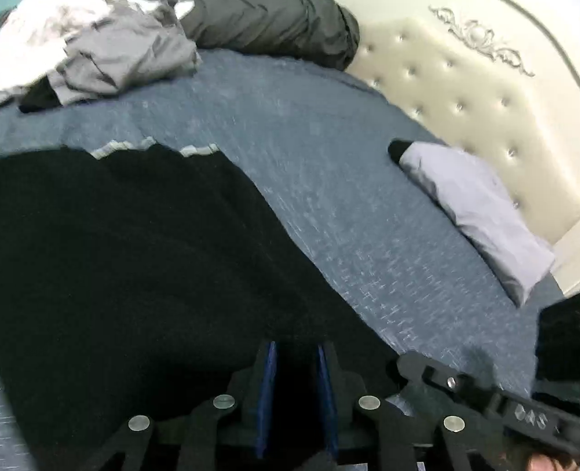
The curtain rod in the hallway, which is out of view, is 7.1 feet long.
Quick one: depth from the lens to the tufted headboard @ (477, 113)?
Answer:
59.5 cm
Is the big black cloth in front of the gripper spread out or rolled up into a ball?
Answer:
It is spread out across the bed.
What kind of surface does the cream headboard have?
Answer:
Tufted, with shiny buttons
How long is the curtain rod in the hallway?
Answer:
7.1 feet
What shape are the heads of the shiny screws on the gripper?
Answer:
Round
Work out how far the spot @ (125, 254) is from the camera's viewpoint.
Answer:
14.7 cm
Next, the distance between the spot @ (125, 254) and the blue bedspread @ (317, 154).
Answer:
33.8 cm
